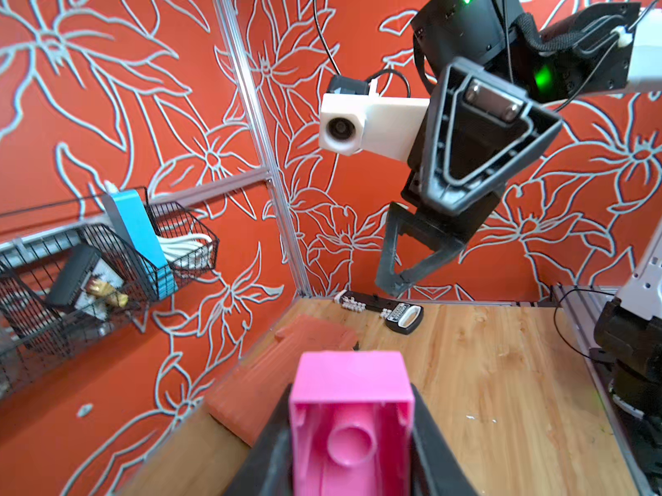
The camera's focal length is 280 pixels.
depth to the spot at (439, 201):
5.2 inches
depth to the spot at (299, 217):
35.8 inches
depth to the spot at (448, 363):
20.8 inches
